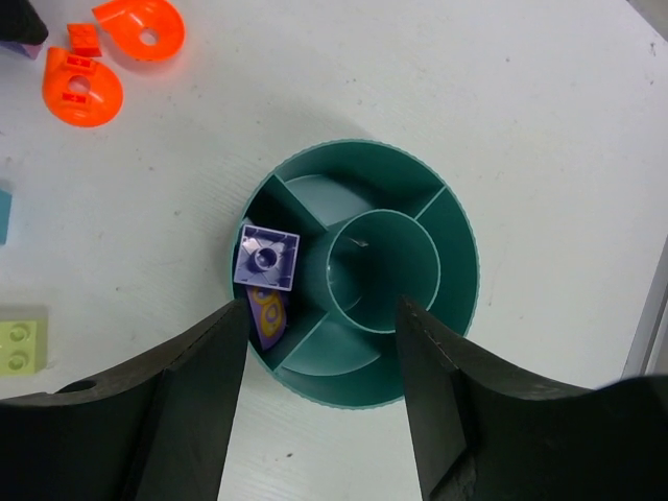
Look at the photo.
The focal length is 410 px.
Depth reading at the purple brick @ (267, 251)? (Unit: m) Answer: 0.224m
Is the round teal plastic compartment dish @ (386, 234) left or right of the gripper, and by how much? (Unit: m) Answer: right: 0.035m
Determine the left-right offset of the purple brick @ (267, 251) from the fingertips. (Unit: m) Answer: left: 0.032m
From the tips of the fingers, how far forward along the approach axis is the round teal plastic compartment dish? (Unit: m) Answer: 0.080m
